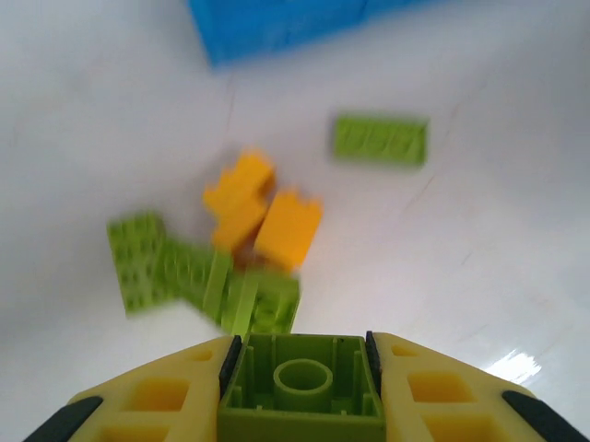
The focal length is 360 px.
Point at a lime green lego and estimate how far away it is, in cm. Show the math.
Pixel: (328, 405)
Endpoints: (228, 387), (374, 387)
Size in the image = 374 − 228 = 146 px
Physical size ≈ 2.8 cm
Depth = focal length × physical size / size in the image = 360 × 2.8 / 146 = 6.9 cm
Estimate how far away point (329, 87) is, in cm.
27.0
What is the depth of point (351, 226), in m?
0.253
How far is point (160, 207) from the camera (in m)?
0.256
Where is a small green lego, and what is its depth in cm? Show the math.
Pixel: (135, 235)
Endpoints: (132, 215), (153, 306)
Size in the image = √((153 − 132)² + (306 − 215)²) = 93 px
Physical size ≈ 6.0 cm
Depth = focal length × physical size / size in the image = 360 × 6.0 / 93 = 23.2 cm
